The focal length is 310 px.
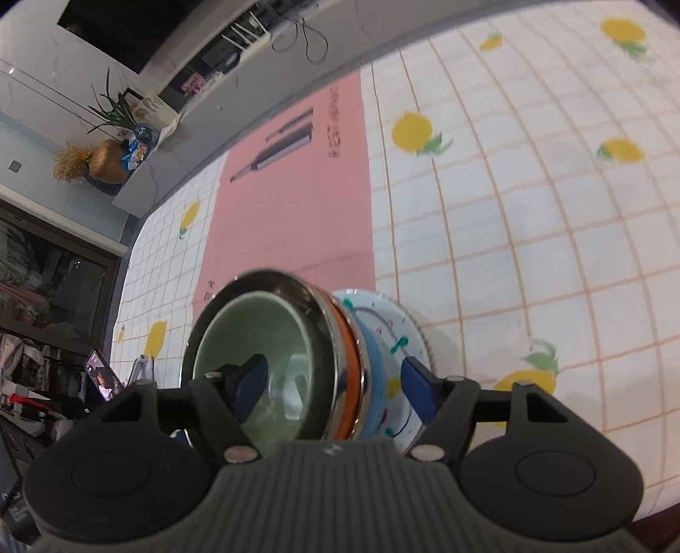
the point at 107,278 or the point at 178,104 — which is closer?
the point at 178,104

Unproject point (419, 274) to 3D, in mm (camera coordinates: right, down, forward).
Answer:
(69, -10, 252)

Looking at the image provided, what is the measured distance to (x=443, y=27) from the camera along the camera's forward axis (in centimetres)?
94.5

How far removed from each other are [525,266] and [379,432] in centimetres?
15.8

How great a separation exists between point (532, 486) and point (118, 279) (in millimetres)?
2781

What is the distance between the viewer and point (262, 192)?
0.43 meters

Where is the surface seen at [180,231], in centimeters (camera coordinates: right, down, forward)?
(-30.0, -10.8, 56.4)

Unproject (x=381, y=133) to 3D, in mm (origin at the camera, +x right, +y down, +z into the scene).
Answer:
(53, -175, 332)

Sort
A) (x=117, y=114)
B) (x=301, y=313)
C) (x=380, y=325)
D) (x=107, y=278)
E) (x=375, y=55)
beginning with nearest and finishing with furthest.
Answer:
1. (x=301, y=313)
2. (x=380, y=325)
3. (x=375, y=55)
4. (x=117, y=114)
5. (x=107, y=278)

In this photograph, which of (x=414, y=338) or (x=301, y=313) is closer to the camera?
(x=301, y=313)

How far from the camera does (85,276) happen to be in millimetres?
2159

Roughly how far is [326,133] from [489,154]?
0.23 meters

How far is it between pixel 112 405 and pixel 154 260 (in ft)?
2.10

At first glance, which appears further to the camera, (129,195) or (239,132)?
(129,195)

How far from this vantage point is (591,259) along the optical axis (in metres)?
0.17

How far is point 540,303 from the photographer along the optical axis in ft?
0.62

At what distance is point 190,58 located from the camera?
130.3cm

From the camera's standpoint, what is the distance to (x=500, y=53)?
26.8 cm

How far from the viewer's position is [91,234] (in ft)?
6.49

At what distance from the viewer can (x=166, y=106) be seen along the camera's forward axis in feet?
5.00

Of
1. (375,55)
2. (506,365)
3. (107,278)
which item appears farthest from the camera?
(107,278)

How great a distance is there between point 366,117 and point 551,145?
0.23 m

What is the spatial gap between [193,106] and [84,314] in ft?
6.58
